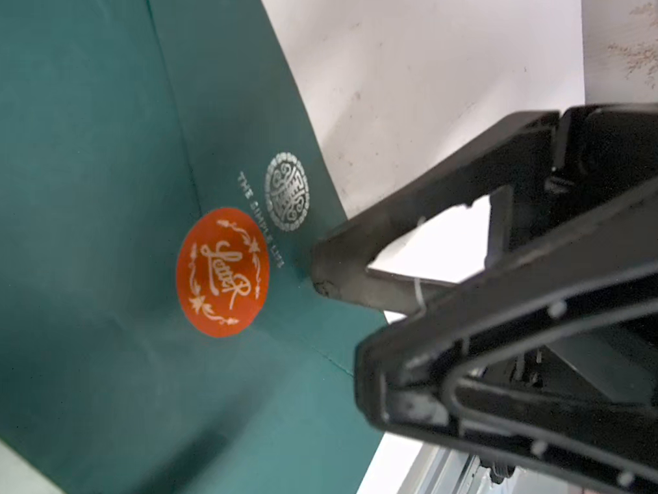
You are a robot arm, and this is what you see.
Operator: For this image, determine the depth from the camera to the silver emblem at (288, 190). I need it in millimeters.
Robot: The camera is 130 millimeters from the silver emblem at (288, 190).
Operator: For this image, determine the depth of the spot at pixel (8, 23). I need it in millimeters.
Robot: The camera is 73 millimeters from the spot at pixel (8, 23).
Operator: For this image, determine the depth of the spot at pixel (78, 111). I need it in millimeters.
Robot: The camera is 82 millimeters from the spot at pixel (78, 111).
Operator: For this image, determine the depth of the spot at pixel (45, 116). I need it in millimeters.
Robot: The camera is 78 millimeters from the spot at pixel (45, 116).
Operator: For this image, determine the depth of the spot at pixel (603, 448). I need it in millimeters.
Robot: The camera is 79 millimeters from the spot at pixel (603, 448).
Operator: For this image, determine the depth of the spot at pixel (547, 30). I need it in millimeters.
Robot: The camera is 354 millimeters from the spot at pixel (547, 30).
